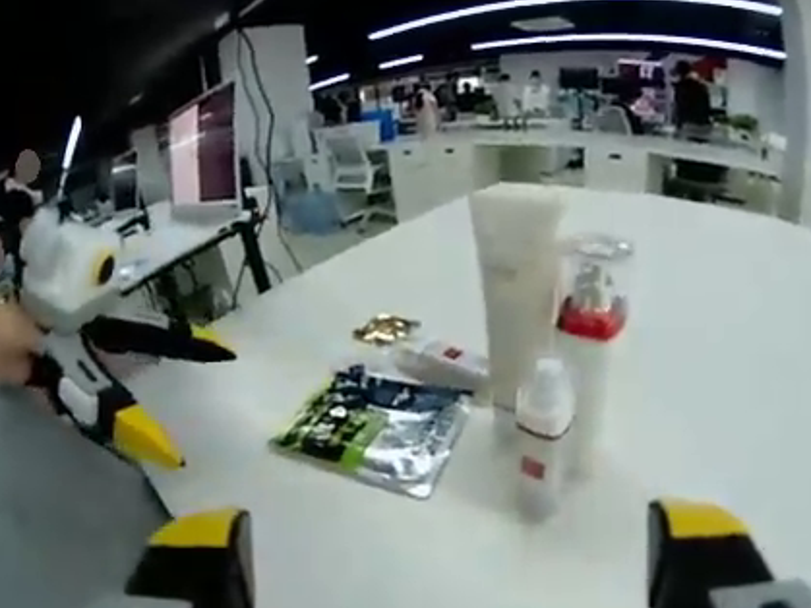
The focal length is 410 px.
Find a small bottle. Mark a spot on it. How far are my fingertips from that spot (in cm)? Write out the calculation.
Where the fingertips would meet: at (482, 495), depth: about 12.8 cm
Small bottle: at (544, 397), depth: about 20.3 cm
Ahead = object depth - fingertip depth = 20.3 - 12.8 = 7.5 cm
Right of the fingertips: about 3.8 cm
Down from the fingertips: about -2.0 cm
Straight-line distance = sqrt(ahead^2 + right^2 + down^2) = sqrt(7.5^2 + 3.8^2 + (-2.0)^2) = 8.6 cm
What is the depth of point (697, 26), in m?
3.434
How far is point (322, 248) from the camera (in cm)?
310.4
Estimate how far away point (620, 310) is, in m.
0.219
